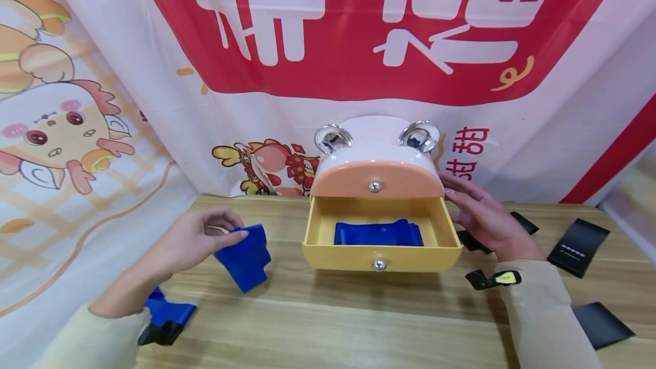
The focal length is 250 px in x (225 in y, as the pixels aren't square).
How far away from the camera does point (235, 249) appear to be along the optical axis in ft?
1.26

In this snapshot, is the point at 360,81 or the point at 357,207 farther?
the point at 357,207

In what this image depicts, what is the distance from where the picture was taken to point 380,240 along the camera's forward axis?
41.5 cm

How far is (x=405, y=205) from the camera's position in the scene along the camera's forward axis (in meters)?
0.49

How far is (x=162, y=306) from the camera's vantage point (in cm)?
47.0

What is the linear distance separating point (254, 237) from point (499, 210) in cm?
38.7

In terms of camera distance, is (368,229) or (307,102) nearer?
(368,229)

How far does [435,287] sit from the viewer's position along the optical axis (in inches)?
17.74

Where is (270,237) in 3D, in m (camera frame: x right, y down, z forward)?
(-0.147, 0.138, 0.576)

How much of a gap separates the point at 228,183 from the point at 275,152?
19.6 centimetres

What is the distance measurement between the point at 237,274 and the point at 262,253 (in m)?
0.05

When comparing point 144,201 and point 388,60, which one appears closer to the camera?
point 388,60

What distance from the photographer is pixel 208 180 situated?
661 mm

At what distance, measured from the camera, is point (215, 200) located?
71.6cm

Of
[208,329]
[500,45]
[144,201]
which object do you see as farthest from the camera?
[144,201]

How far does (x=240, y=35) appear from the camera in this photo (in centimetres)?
40.6

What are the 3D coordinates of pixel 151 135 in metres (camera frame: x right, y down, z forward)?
(-0.434, -0.130, 0.588)

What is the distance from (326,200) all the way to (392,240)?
0.17 m

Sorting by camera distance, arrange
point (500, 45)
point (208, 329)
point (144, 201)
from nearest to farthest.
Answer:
point (500, 45), point (208, 329), point (144, 201)

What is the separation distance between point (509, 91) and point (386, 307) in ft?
1.54

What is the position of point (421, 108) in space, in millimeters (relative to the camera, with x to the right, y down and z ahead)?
(172, -162, 477)

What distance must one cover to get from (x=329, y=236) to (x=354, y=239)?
5.2cm

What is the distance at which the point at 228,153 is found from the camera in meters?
0.64
